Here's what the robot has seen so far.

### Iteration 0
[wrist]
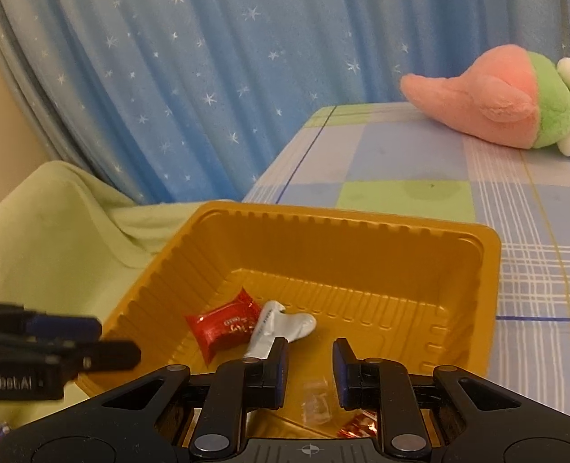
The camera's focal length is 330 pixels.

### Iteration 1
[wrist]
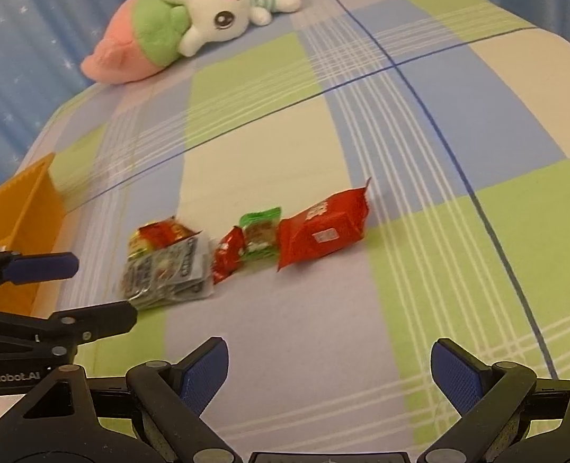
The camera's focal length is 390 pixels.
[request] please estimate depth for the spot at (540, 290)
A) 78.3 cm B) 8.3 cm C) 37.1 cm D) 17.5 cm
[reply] D
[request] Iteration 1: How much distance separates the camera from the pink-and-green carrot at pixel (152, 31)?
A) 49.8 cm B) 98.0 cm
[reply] A
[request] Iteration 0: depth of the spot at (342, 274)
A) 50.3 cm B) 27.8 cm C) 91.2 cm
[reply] B
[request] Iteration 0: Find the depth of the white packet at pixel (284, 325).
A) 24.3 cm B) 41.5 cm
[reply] A
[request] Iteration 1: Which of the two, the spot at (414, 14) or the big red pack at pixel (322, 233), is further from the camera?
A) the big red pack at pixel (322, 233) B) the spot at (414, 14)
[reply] B
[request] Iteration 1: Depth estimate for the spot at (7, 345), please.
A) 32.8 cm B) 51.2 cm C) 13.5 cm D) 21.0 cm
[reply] C
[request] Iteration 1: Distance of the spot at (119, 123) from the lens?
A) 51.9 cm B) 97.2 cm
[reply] A
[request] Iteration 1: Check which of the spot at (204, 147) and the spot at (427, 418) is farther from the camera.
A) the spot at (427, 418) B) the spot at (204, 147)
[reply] B
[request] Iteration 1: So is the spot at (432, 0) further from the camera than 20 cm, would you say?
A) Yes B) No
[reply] A
